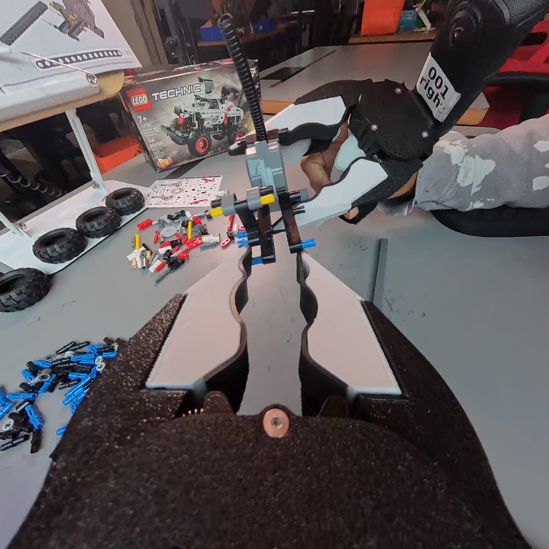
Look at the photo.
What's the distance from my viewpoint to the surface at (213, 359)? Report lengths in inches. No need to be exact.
~3 inches
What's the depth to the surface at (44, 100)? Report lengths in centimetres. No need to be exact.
~26 centimetres
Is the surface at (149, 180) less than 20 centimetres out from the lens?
no
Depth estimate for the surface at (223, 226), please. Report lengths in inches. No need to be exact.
~14 inches
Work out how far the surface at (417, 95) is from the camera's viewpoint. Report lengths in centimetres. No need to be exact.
~19 centimetres
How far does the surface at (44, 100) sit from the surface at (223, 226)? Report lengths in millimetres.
~239 millimetres
